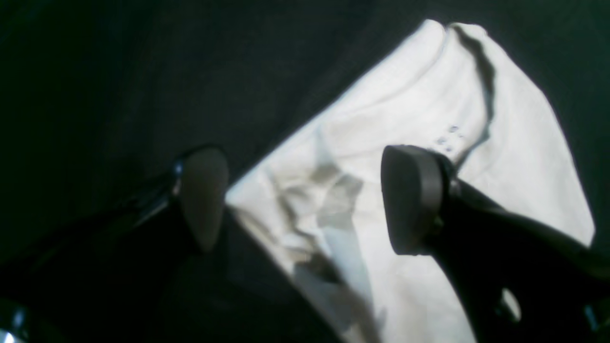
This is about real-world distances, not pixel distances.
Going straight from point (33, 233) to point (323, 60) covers 19.1 cm.
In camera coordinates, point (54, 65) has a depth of 13.4 cm.
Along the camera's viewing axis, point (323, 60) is 16.9 cm out.
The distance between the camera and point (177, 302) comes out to 15.1 cm.
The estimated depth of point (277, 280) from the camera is 16.5 cm.
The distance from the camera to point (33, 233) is 13.4 cm.
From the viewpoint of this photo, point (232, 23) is 15.5 cm away.
